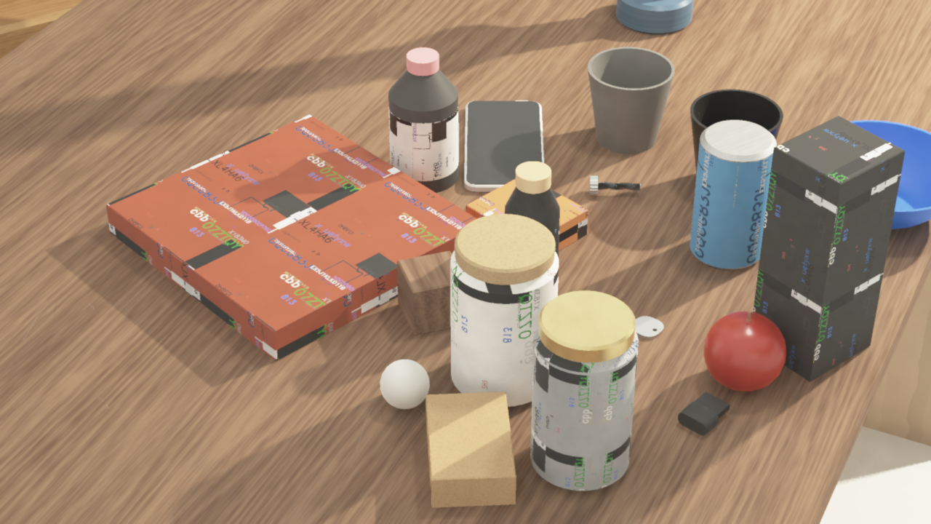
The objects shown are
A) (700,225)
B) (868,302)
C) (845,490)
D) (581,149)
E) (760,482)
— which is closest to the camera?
(760,482)

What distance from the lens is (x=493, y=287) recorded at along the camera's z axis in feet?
4.297

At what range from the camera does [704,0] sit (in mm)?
1957

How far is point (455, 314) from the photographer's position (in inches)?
53.15

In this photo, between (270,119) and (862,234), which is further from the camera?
(270,119)

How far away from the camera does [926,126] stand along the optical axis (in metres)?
1.735

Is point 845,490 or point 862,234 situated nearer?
point 862,234

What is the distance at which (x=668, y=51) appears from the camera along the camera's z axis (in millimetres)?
1860

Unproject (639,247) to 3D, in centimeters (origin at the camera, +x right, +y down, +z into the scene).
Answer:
(15.9, -1.3, 156.3)

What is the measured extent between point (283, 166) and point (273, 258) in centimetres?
14.9

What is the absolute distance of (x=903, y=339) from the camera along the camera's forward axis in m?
2.479

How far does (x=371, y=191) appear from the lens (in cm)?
157.9

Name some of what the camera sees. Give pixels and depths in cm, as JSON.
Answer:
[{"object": "phone", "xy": [500, 141], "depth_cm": 169.5}, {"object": "key", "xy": [648, 327], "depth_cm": 146.2}]

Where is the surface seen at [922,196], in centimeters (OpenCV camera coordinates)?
(43.3, -6.2, 161.9)

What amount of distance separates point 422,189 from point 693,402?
1.164 feet

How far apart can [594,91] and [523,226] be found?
35.6cm

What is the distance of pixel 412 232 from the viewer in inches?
60.03

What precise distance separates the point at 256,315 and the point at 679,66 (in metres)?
0.627
